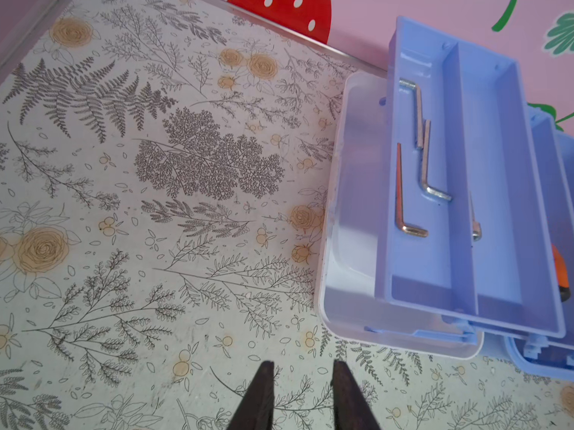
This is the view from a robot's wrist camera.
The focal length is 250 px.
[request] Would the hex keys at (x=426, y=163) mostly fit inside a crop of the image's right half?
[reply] Yes.
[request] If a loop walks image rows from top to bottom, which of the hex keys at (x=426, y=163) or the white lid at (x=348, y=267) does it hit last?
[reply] The white lid.
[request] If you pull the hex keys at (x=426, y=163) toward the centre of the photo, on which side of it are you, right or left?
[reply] Left.
